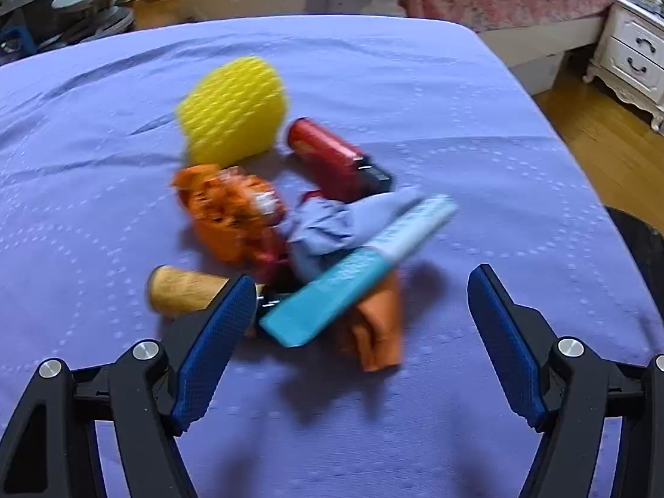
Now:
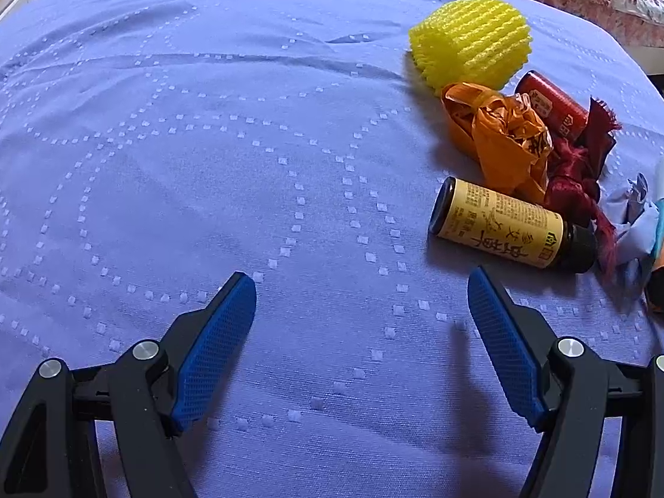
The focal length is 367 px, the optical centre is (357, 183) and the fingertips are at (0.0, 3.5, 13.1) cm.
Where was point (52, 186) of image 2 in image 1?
out of view
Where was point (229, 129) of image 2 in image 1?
[48, 238]
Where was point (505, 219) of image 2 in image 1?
[193, 300]
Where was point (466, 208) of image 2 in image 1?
[161, 295]
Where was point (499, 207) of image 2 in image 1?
[189, 291]
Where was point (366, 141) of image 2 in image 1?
[133, 232]
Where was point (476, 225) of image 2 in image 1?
[173, 308]
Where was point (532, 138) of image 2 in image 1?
[234, 214]
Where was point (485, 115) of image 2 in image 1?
[193, 199]
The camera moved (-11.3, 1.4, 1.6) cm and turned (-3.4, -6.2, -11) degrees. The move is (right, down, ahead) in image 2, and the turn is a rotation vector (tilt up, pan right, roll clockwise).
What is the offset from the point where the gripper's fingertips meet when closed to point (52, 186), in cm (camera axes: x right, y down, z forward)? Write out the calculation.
Match in image 1: out of view, so can't triangulate
Depth ≈ 12.8 cm
Right of the camera ≈ -14.4 cm
Down from the camera ≈ 0.2 cm
Offset = (right, down, depth) − fingertips = (-14.4, 0.2, 12.8) − (0.0, 3.5, 13.1) = (-14.4, -3.3, -0.3) cm
Would closing now pinch that exact spot? no
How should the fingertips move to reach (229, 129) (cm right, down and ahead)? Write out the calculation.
Match in image 1: (48, 238)
Lens distortion: too large to triangulate
Depth ≈ 16.7 cm
Right of the camera ≈ -6.1 cm
Down from the camera ≈ -2.6 cm
Offset = (right, down, depth) − fingertips = (-6.1, -2.6, 16.7) − (0.0, 3.5, 13.1) = (-6.1, -6.1, 3.6) cm
Would closing now pinch that exact spot? no
